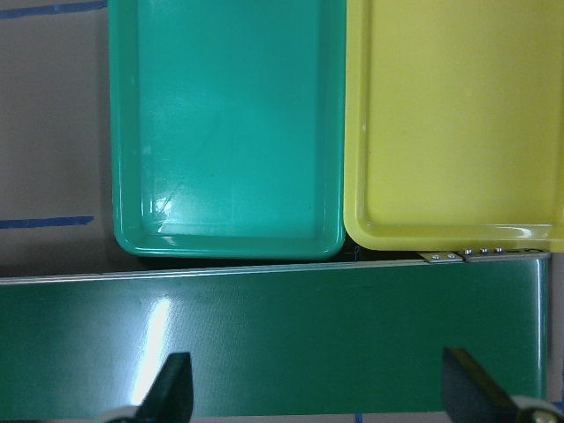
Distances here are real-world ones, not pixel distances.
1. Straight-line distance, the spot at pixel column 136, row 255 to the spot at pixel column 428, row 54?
38.4 centimetres
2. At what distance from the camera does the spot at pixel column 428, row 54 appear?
43.5 centimetres
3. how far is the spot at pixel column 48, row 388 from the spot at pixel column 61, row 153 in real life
25.6 centimetres
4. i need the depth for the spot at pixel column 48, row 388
42.5 centimetres
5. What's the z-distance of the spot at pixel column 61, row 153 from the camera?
47.4 centimetres
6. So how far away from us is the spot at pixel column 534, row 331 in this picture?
39.5 centimetres
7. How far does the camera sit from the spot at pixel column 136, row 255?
45.8 centimetres
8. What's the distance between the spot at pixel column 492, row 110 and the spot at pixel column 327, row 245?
22.7 centimetres
